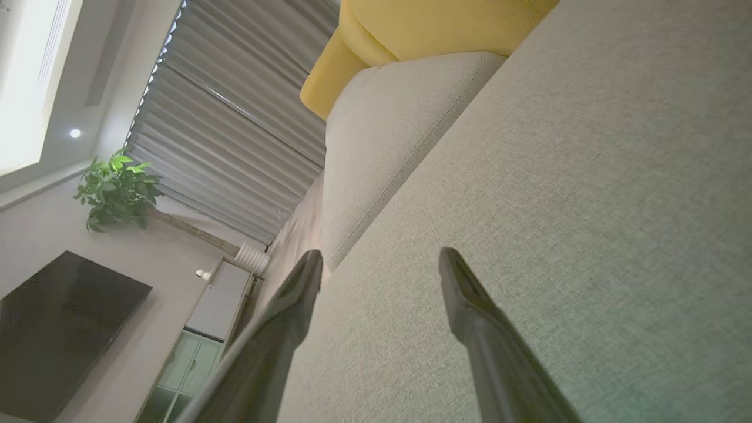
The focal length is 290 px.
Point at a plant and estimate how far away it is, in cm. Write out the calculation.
Pixel: (118, 190)
Edges: (98, 231), (131, 165)
Span in the image = √((131 − 98)² + (231 − 165)²) = 74 px
Real span ≈ 71.8 cm
Depth = focal length × real span ÷ span in the image = 290 × 71.8 ÷ 74 = 281.4 cm
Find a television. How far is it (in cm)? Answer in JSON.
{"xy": [66, 312], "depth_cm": 198.9}
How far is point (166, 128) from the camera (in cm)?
330.9
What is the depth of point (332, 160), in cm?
106.6
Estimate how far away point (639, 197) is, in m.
0.139
